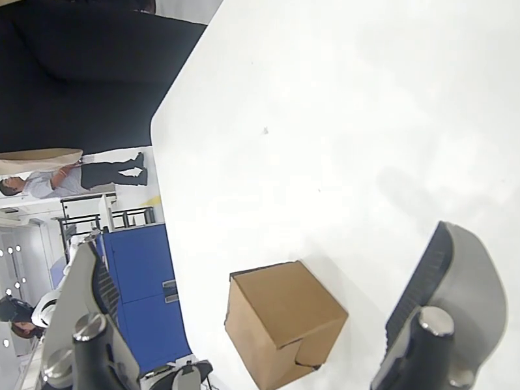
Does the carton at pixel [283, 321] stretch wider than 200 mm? No
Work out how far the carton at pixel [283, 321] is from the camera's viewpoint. 264 mm
